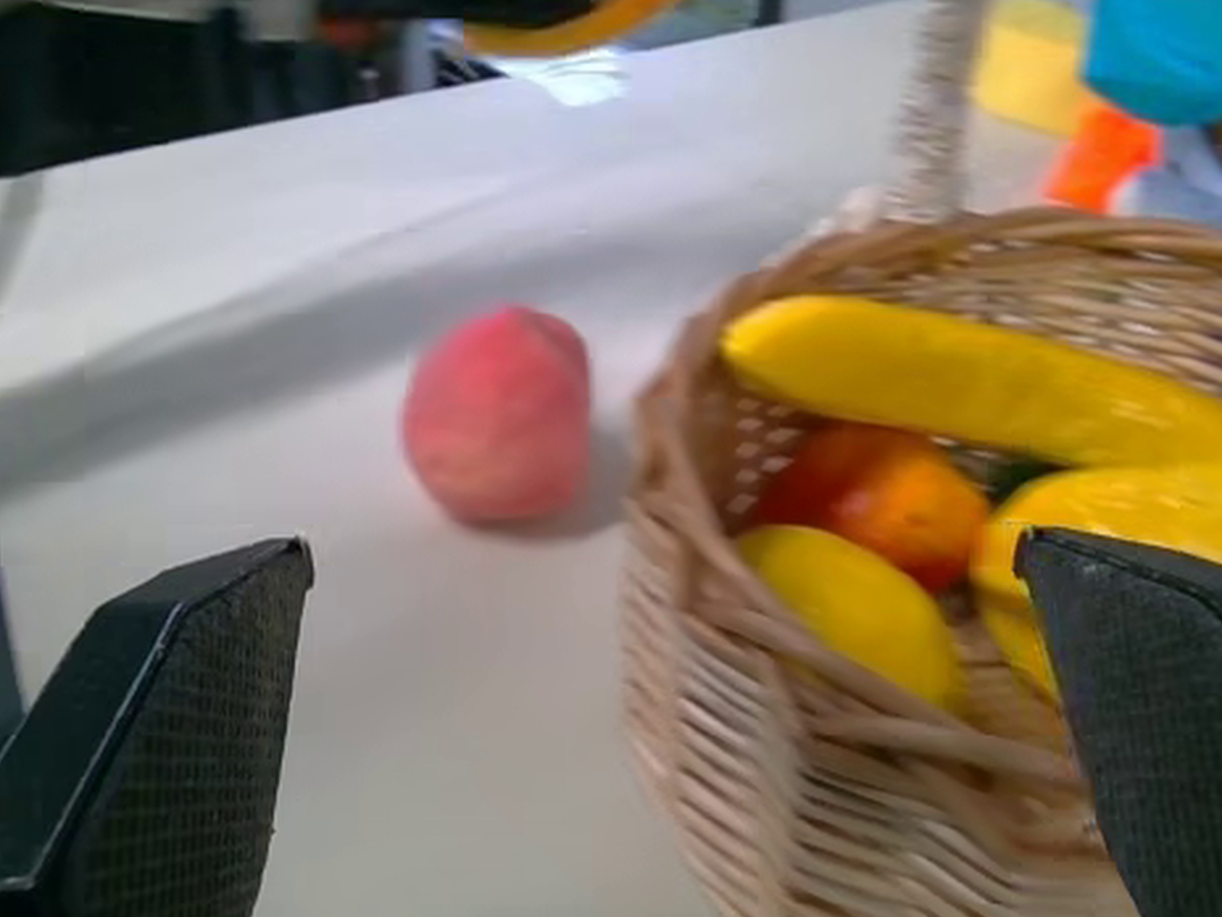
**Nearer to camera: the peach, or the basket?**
The basket is closer to the camera.

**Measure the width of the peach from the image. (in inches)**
Maybe 2.4 in.

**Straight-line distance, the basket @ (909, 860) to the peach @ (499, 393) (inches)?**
Roughly 7.6 in in a straight line.

